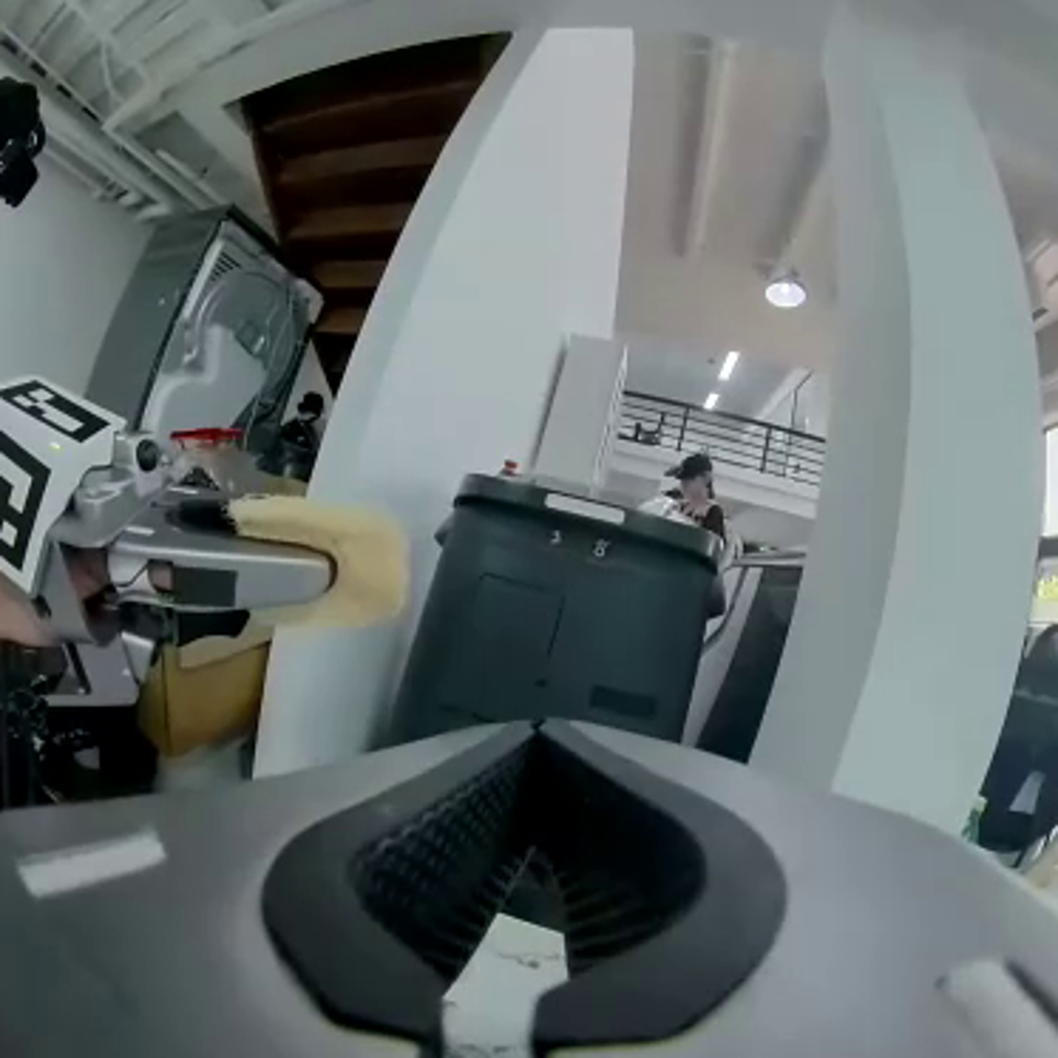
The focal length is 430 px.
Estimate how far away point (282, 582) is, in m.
0.189
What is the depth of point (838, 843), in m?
0.052
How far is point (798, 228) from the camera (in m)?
3.456
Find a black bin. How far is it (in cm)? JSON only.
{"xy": [568, 605], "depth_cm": 72.4}
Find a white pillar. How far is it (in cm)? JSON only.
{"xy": [909, 619], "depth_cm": 35.0}
